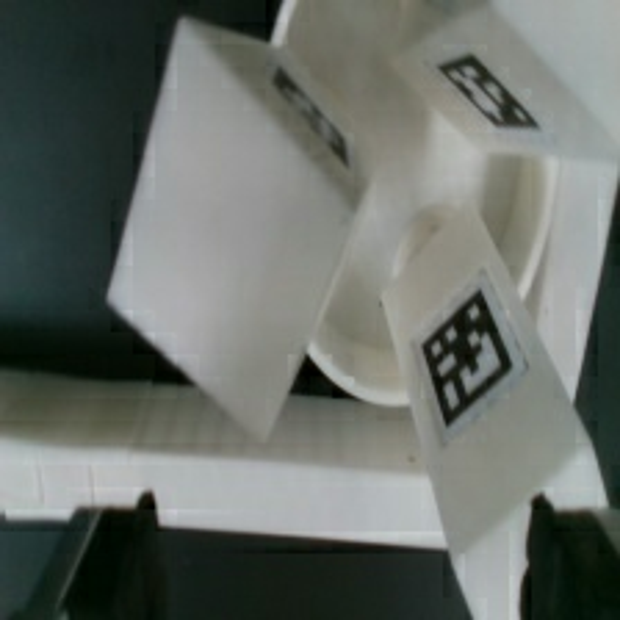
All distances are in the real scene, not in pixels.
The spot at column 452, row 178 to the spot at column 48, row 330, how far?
approx. 174 millimeters
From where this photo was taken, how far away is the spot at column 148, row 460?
approx. 171 millimeters
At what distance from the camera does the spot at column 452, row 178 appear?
approx. 170 millimeters
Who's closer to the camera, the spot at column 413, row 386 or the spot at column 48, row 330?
the spot at column 413, row 386
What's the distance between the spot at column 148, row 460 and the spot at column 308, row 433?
approx. 64 millimeters
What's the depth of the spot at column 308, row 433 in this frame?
approx. 186 millimeters
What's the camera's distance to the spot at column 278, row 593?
approx. 231 millimeters
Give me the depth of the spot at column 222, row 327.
approx. 85 millimeters
